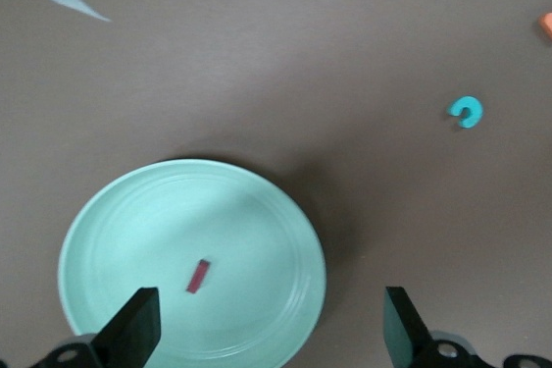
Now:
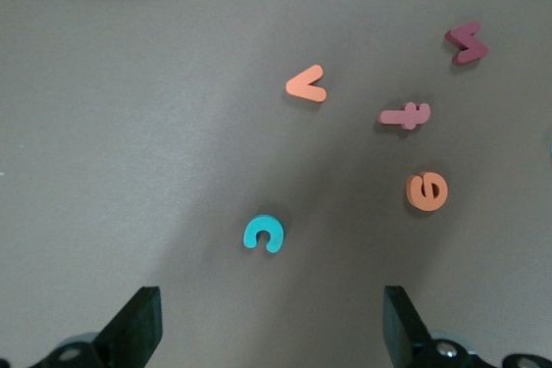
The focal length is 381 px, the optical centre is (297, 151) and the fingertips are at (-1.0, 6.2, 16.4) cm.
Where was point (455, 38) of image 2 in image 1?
out of view
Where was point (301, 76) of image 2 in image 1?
out of view
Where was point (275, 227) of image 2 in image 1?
[477, 111]
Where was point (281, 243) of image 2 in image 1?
[474, 124]
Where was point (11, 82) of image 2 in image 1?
out of view
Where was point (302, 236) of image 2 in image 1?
[491, 127]
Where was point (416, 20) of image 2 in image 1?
out of view
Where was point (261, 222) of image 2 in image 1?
[470, 101]
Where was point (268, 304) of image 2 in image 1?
[436, 162]
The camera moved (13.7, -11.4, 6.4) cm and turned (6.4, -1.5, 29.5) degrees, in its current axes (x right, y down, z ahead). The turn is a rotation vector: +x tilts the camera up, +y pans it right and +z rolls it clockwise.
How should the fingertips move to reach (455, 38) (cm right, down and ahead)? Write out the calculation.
In image 1: out of view, so can't triangulate
Depth by eye ≈ 24.6 cm
Right of the camera = (x − centre x) × depth ÷ focal length = (455 − 297) × 24.6 ÷ 381 = 10.2 cm
Down from the camera = (y − centre y) × depth ÷ focal length = (38 − 151) × 24.6 ÷ 381 = -7.3 cm
From the fingertips = (right, down, depth) − fingertips = (10.2, -7.3, 24.6) − (-1.0, 6.2, 16.4) = (11.2, -13.5, 8.2) cm
Between the fingers? no
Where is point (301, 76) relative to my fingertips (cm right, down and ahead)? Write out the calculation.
In image 1: out of view, so can't triangulate
Depth by eye ≈ 23.5 cm
Right of the camera = (x − centre x) × depth ÷ focal length = (301 − 297) × 23.5 ÷ 381 = 0.2 cm
Down from the camera = (y − centre y) × depth ÷ focal length = (76 − 151) × 23.5 ÷ 381 = -4.6 cm
From the fingertips = (right, down, depth) − fingertips = (0.2, -4.6, 23.5) − (-1.0, 6.2, 16.4) = (1.2, -10.8, 7.1) cm
Between the fingers? no
